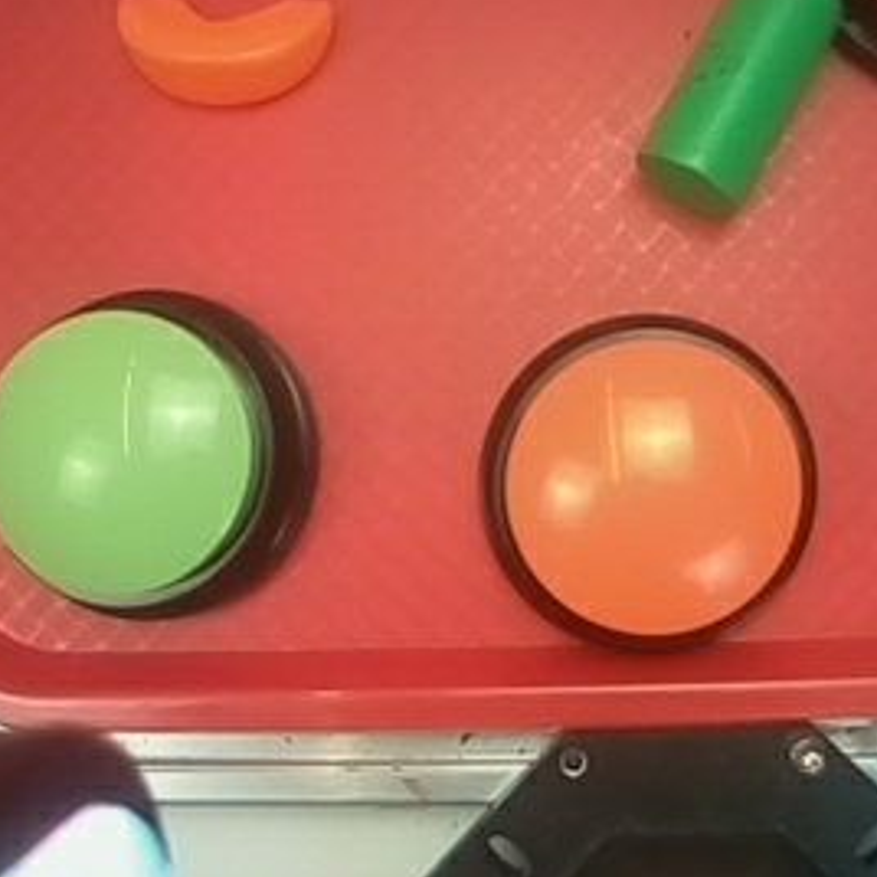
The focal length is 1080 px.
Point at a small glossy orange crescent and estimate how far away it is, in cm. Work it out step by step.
Location: (227, 44)
Edges: (127, 47), (327, 55)
Apparent span = √((327 − 127)² + (55 − 47)²) = 200 px
Physical span ≈ 5.4 cm
Depth = focal length × physical span / apparent span = 1080 × 5.4 / 200 = 29.2 cm
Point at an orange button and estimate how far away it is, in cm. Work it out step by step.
Location: (656, 472)
Edges: (485, 481), (816, 481)
Apparent span = 816 − 485 = 331 px
Physical span ≈ 8.2 cm
Depth = focal length × physical span / apparent span = 1080 × 8.2 / 331 = 26.8 cm
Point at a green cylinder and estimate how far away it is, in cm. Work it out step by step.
Location: (737, 86)
Edges: (691, 56), (794, 113)
Apparent span = √((794 − 691)² + (113 − 56)²) = 118 px
Physical span ≈ 3.1 cm
Depth = focal length × physical span / apparent span = 1080 × 3.1 / 118 = 28.4 cm
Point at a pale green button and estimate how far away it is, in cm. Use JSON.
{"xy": [122, 459], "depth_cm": 25.9}
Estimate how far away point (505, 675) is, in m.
0.285
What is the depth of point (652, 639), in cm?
27.3
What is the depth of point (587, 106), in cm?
30.1
